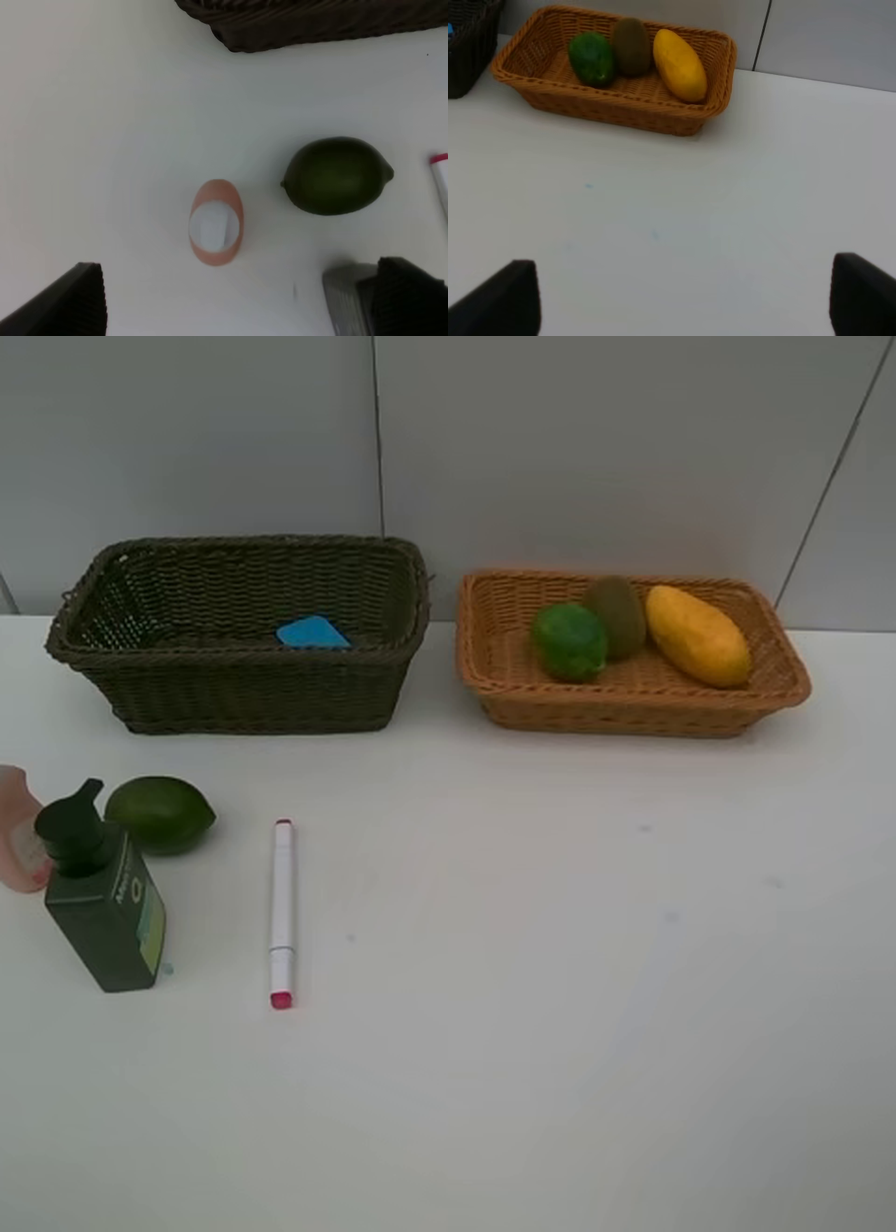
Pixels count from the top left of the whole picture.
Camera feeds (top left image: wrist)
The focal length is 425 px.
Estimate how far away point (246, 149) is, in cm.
35.3
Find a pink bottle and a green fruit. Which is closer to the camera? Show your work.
Pink bottle: at (216, 231), depth ≈ 22.4 cm
Green fruit: at (336, 175), depth ≈ 29.3 cm
Comparison: 22.4 < 29.3
Closer: pink bottle
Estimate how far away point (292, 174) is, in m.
0.31
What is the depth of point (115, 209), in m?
0.34
